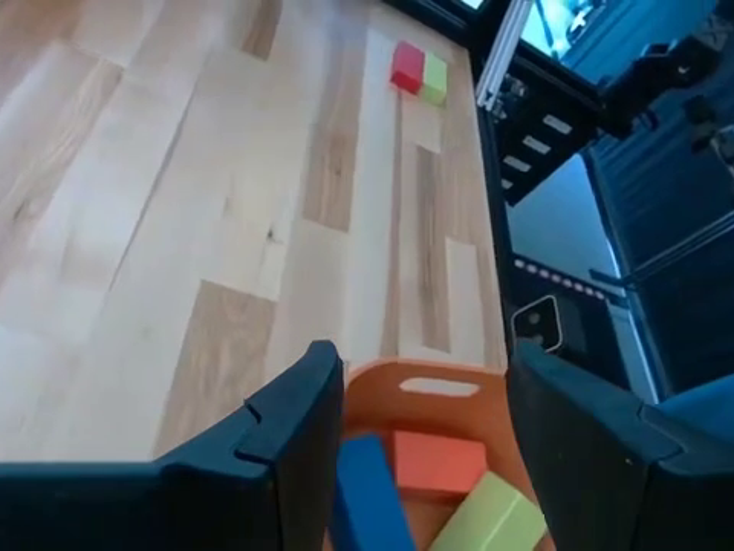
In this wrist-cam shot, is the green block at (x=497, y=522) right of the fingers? Yes
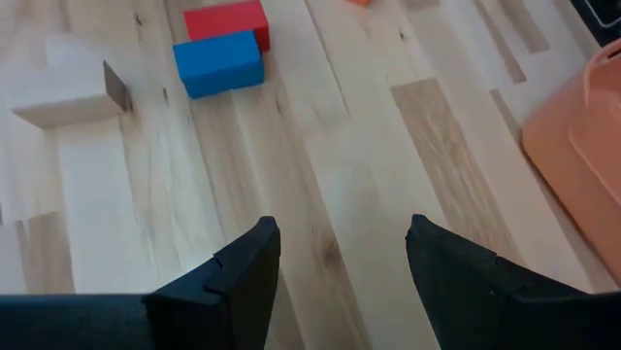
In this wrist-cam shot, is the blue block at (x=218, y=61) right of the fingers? No
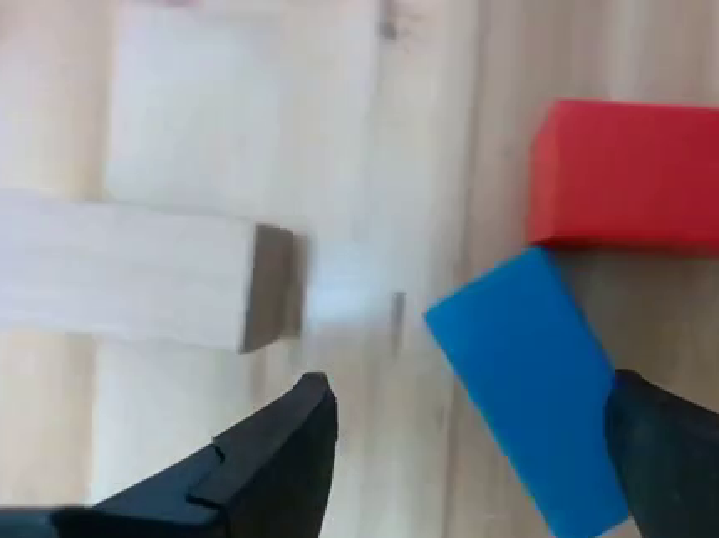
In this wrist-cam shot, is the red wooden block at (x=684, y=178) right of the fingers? Yes
